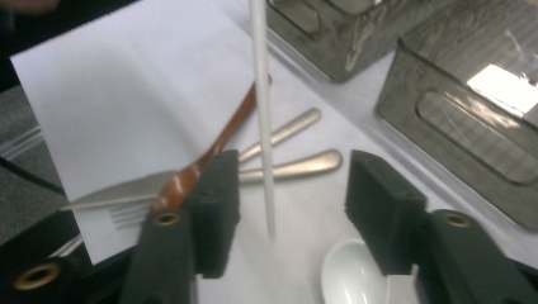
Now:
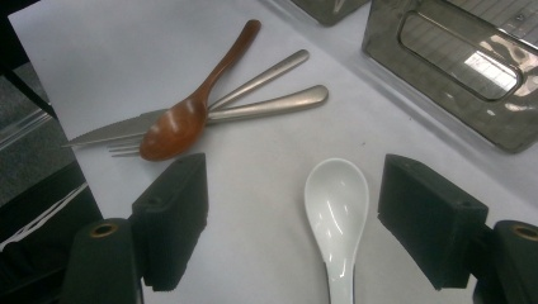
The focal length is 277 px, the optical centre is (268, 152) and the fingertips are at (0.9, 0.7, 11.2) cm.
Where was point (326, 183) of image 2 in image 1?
[344, 264]
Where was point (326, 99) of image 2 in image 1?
[340, 164]
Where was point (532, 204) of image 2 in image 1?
out of view
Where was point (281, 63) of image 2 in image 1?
[292, 123]
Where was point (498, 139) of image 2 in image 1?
[519, 218]
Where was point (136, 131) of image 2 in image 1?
[143, 193]
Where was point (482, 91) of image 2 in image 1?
[496, 166]
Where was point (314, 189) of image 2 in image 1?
[331, 270]
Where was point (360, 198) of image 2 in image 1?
[382, 290]
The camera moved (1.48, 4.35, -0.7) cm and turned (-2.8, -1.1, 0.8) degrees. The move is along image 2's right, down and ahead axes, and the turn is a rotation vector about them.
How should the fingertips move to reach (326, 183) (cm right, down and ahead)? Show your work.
Match in image 1: (344, 264)
Lens distortion: small
Without the rotation = (344, 264) rotated by (2.8, 1.1, -0.8) degrees = (350, 248)
Parallax in y = 248 - 183 = 65 px
Pixels from centre = 248 - 152 = 96 px
Depth = (focal length * move down - pixels from centre * move ahead) / parallax = (277 * 4.35 - 96 * (-0.7)) / 65 = (1204.95 - (-67.2)) / 65 = 1272.15 / 65 = 19.6 cm
Right of the camera = (x - centre x) * depth / focal length = (326 - 268) * 19.6 / 277 = 4.1 cm
Down from the camera = (y - centre y) * depth / focal length = (183 - 152) * 19.6 / 277 = 2.2 cm
Offset = (right, down, depth) - fingertips = (4.1, 2.2, 19.6) - (0.9, 0.7, 11.2) = (3.2, 1.5, 8.4) cm
Between the fingers? no
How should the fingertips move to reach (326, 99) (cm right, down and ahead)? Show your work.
Match in image 1: (340, 164)
Lens distortion: small
Without the rotation = (340, 164) rotated by (2.8, 1.1, -0.8) degrees = (346, 149)
Parallax in y = 149 - 99 = 50 px
Pixels from centre = 149 - 152 = -3 px
Depth = (focal length * move down - pixels from centre * move ahead) / parallax = (277 * 4.35 - (-3) * (-0.7)) / 50 = (1204.95 - 2.1) / 50 = 1202.85 / 50 = 24.1 cm
Right of the camera = (x - centre x) * depth / focal length = (326 - 268) * 24.1 / 277 = 5.0 cm
Down from the camera = (y - centre y) * depth / focal length = (99 - 152) * 24.1 / 277 = -4.6 cm
Offset = (right, down, depth) - fingertips = (5.0, -4.6, 24.1) - (0.9, 0.7, 11.2) = (4.1, -5.3, 12.9) cm
Between the fingers? no
